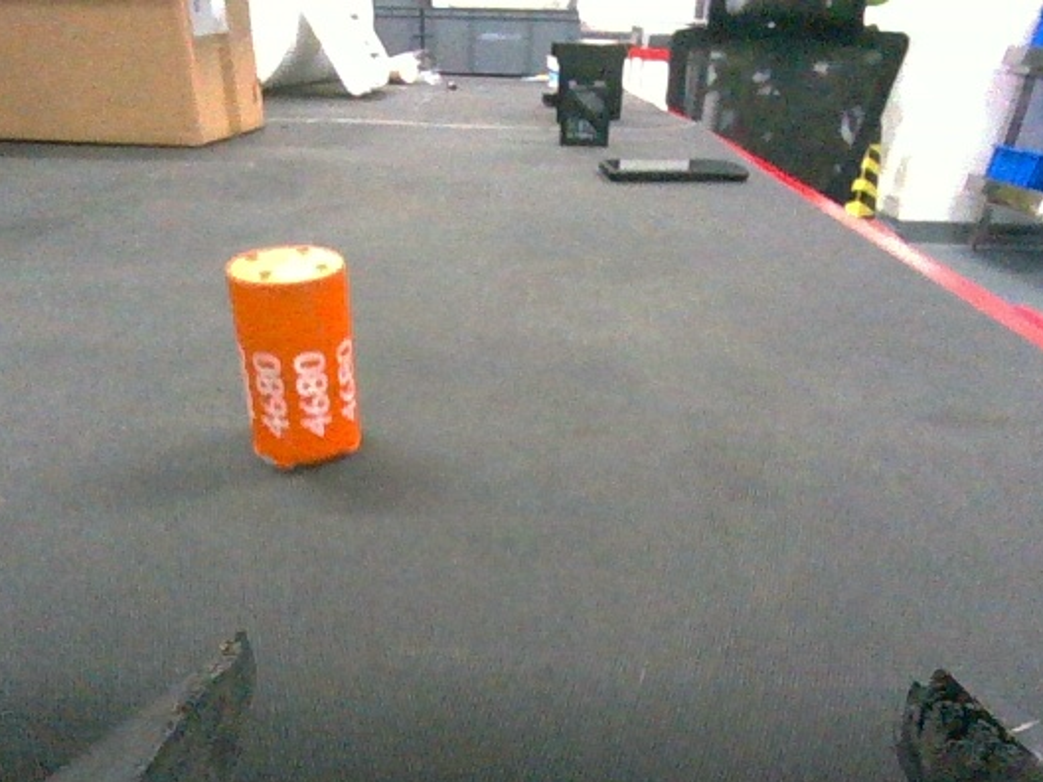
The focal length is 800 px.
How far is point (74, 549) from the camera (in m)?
0.28
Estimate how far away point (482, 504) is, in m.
0.31
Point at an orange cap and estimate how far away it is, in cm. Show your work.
Position in the image: (295, 356)
Edges: (282, 246), (316, 463)
Apparent size = sqrt((316 - 282)^2 + (463 - 246)^2) = 220 px
Real size: about 8.7 cm
Distance from the camera = focal length * real size / apparent size = 800 * 8.7 / 220 = 31.6 cm
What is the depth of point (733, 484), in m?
0.33
